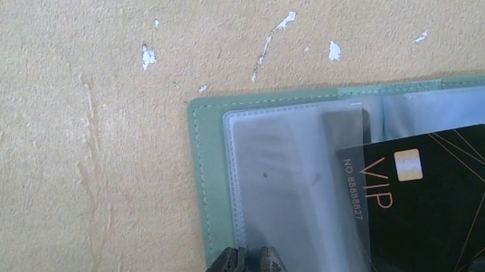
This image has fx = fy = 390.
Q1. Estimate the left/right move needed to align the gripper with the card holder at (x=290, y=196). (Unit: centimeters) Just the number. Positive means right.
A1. 1.5

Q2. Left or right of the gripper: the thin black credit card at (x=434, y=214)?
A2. right

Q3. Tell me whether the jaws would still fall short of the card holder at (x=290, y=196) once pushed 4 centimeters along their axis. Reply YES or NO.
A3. NO

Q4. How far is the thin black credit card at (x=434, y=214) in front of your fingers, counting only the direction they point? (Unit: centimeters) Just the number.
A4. 0.6

